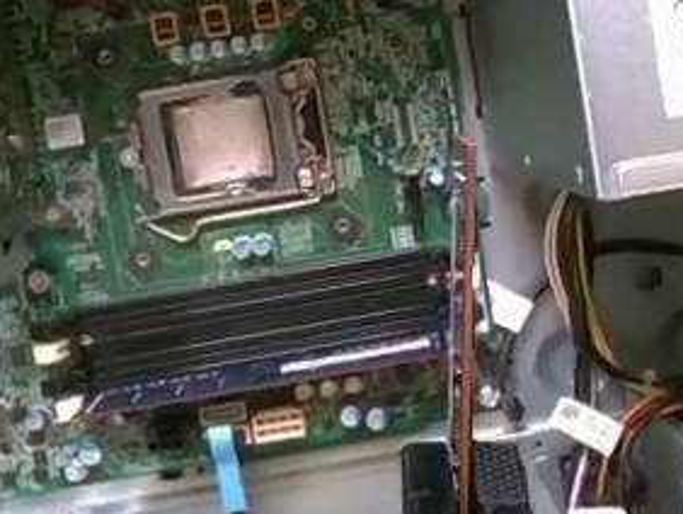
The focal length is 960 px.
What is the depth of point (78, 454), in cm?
35.1
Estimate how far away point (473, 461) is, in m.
0.157
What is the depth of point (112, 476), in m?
0.360
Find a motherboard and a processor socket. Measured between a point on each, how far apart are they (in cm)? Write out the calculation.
Motherboard: pixel (119, 107), depth ≈ 35.1 cm
Processor socket: pixel (231, 144), depth ≈ 34.9 cm
Difference across the image ≈ 4.4 cm
Depth difference = 35.1 - 34.9 = 0.2 cm
Straight-line distance = sqrt(difference across the image^2 + depth difference^2) = sqrt(4.4^2 + 0.2^2) = 4.4 cm
